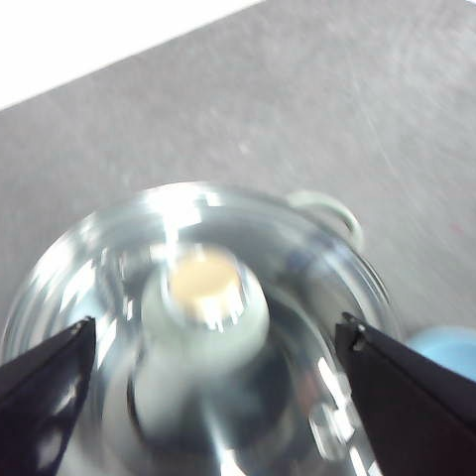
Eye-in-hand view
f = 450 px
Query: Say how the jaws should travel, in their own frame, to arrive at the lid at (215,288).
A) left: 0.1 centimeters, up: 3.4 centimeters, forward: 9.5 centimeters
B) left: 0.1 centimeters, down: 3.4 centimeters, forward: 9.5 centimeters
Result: B)
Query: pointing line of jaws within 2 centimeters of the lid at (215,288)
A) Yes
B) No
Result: B)
